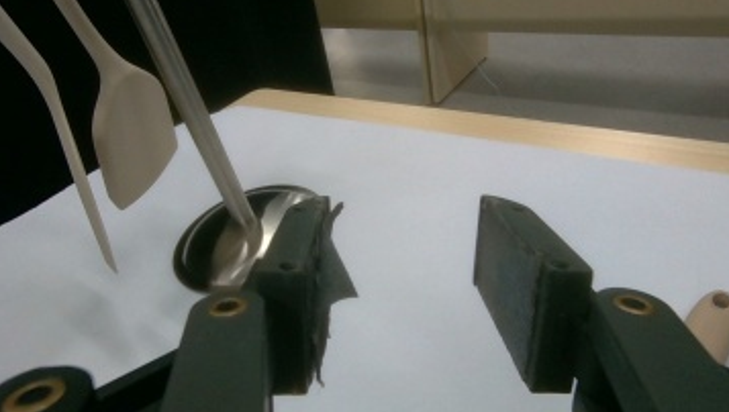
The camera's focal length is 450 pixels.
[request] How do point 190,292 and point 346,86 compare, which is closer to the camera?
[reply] point 190,292
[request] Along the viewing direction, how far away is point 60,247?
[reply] 444 millimetres
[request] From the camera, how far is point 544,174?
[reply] 402 millimetres
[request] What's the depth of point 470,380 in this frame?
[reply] 265 millimetres
